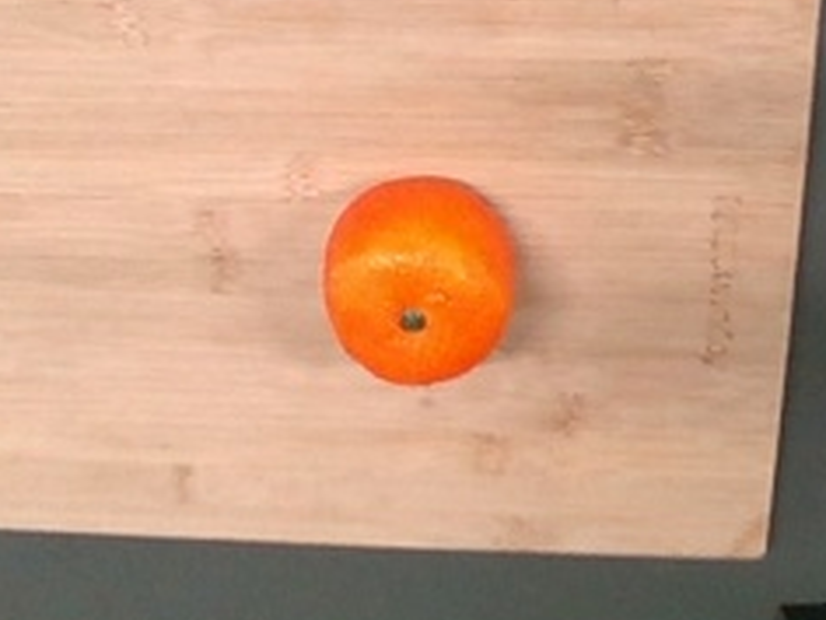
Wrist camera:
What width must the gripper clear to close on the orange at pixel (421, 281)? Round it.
Roughly 6 cm.
